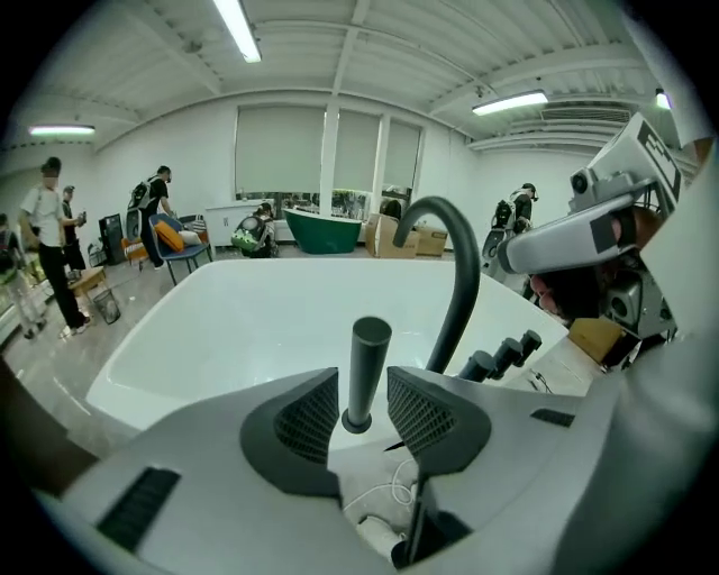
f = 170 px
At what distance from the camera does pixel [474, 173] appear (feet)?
~9.9 ft
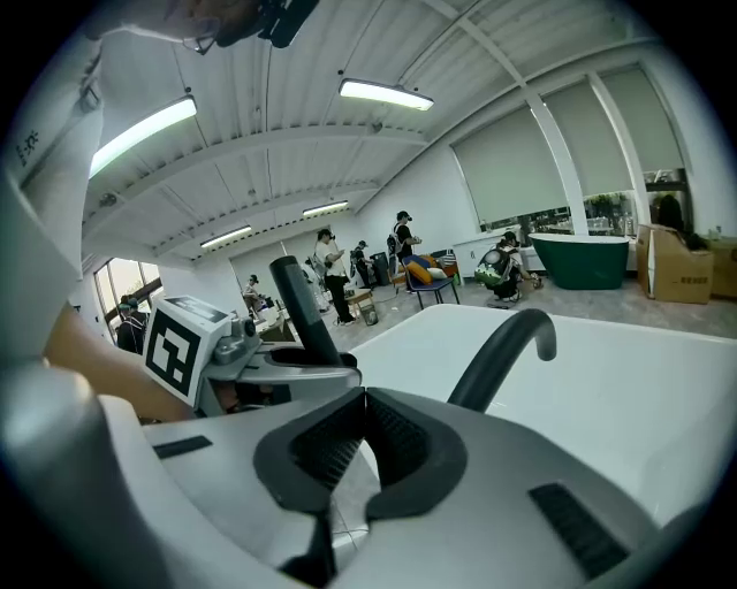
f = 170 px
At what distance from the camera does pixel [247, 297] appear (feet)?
~10.9 ft
